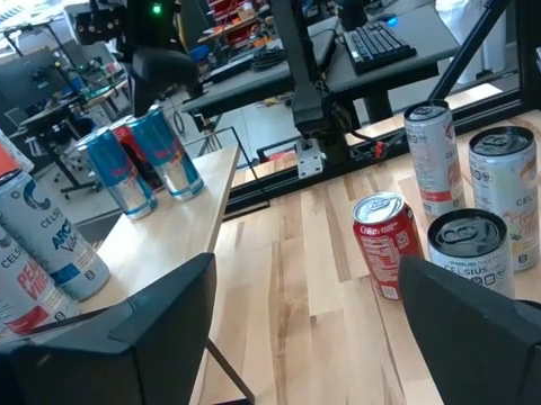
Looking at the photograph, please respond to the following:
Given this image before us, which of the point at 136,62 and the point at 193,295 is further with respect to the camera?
the point at 136,62

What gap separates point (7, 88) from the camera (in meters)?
3.650

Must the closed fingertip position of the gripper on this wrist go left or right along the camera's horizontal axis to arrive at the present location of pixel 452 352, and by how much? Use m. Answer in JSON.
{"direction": "right", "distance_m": 0.029}

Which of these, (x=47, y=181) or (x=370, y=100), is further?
(x=47, y=181)

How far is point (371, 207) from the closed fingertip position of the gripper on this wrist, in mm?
299

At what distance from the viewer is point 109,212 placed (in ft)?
11.041

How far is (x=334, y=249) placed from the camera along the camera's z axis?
0.551 metres

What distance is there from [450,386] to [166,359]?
0.062 m

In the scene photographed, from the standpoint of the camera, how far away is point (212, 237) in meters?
0.432

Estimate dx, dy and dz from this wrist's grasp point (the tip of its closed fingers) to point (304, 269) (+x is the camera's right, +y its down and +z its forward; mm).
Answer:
(40, 80, 433)

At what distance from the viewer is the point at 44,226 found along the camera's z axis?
0.380 m

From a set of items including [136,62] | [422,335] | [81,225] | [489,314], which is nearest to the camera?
[489,314]

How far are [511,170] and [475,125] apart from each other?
1.274ft

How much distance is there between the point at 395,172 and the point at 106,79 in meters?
4.798

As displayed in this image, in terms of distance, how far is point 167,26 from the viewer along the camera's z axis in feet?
1.348

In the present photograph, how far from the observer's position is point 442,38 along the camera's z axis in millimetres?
950

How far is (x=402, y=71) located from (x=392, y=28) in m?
0.365

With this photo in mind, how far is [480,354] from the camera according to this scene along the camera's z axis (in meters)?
0.070

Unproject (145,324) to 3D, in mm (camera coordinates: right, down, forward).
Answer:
(-22, 21, 64)

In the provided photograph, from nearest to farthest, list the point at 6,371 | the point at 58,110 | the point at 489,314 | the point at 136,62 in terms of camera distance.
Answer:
the point at 6,371 → the point at 489,314 → the point at 136,62 → the point at 58,110

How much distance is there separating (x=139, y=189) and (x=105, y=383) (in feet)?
1.717

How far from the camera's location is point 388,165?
68.2 cm

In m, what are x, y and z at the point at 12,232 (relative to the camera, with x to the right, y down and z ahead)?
(-0.257, 0.030, 0.364)

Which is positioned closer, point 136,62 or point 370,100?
point 136,62

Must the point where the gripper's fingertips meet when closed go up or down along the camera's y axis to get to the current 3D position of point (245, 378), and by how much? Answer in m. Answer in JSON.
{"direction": "down", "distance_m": 0.188}

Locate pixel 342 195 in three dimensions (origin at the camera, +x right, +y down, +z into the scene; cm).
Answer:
(13.0, -1.3, 66.4)

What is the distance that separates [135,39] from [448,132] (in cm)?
38.1
